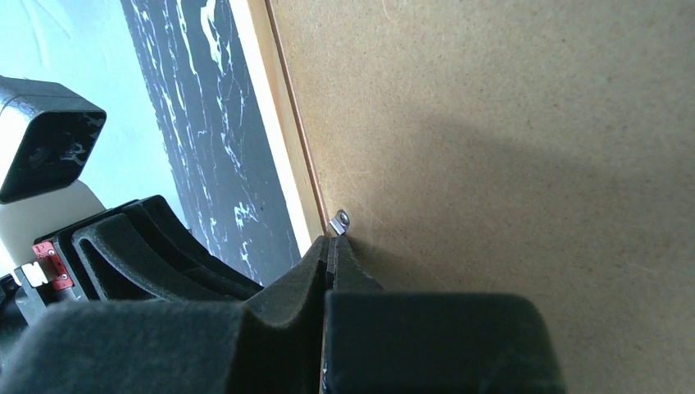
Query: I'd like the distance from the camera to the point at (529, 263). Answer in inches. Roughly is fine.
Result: approximately 3 in
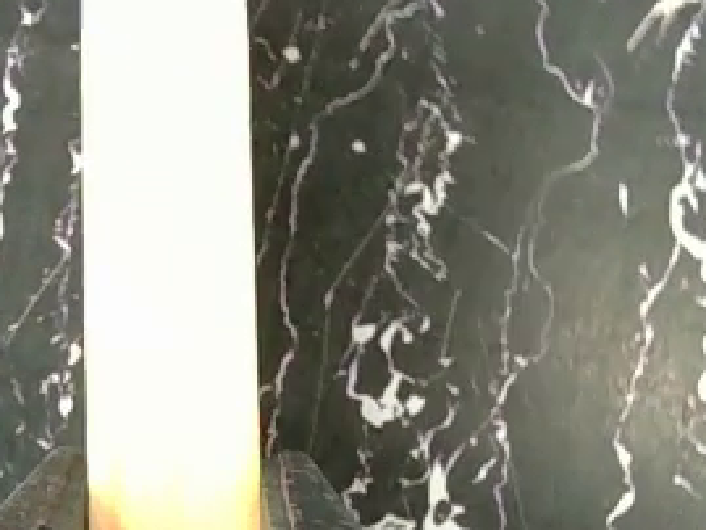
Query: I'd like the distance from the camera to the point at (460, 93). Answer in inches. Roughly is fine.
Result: approximately 18 in
